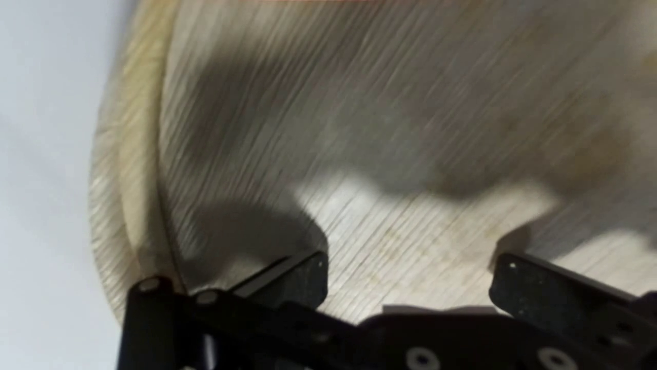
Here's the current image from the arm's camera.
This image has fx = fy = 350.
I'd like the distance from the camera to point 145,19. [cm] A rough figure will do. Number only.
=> 10
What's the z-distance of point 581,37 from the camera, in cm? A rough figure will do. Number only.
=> 11
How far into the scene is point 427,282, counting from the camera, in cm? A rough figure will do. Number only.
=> 14
